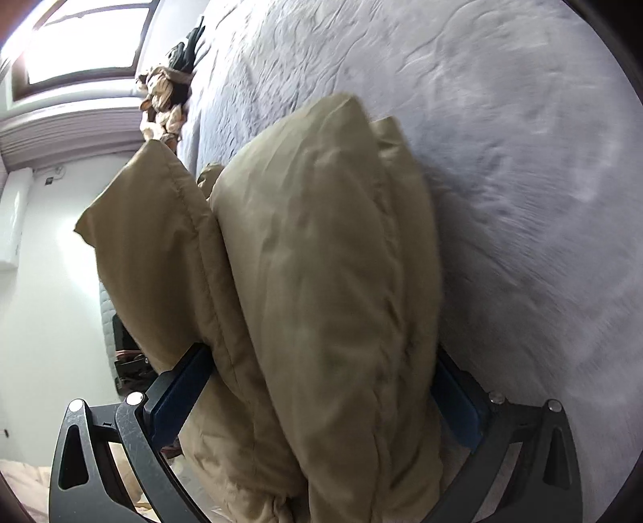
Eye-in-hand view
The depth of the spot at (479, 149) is 7.1 centimeters.
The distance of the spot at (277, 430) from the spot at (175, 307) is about 7.8 centimeters.
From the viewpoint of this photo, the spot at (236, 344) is 10.2 centimeters away.
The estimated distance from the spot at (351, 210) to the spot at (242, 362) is 7.7 centimeters.
